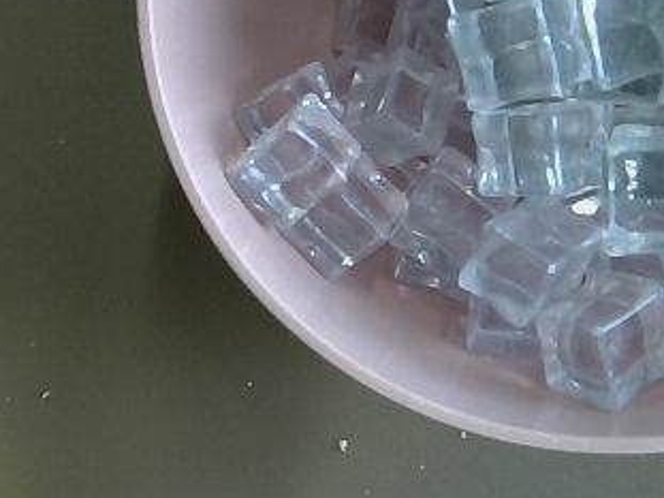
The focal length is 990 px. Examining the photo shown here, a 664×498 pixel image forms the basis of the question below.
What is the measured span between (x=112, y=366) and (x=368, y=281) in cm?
9.8

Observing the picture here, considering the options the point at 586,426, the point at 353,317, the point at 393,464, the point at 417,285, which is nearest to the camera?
the point at 586,426

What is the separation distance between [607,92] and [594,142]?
11 millimetres

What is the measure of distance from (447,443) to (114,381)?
109 millimetres

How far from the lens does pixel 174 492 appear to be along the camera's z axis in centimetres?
31.8

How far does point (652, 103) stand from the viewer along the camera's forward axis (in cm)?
22.6

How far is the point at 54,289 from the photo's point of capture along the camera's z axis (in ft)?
1.043

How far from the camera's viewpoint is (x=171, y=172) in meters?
0.316

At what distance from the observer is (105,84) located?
0.316 m

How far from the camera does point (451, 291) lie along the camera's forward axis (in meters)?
0.278

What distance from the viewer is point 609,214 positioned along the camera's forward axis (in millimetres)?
228

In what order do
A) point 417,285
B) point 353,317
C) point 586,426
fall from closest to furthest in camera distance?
1. point 586,426
2. point 353,317
3. point 417,285

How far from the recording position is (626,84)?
226 mm

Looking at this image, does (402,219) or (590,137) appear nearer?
(590,137)

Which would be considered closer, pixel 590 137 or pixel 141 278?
pixel 590 137

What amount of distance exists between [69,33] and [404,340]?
0.502ft

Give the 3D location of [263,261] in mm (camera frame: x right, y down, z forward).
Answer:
(-16, 3, 229)

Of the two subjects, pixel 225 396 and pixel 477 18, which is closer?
pixel 477 18

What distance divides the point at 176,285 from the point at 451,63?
0.118 m

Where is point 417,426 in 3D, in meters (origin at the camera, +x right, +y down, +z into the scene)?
(0.027, 0.056, 0.315)

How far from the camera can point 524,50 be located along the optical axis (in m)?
0.225

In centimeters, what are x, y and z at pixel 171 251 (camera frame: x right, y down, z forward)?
(-5.2, 0.1, 31.6)

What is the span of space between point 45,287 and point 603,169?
0.595 ft
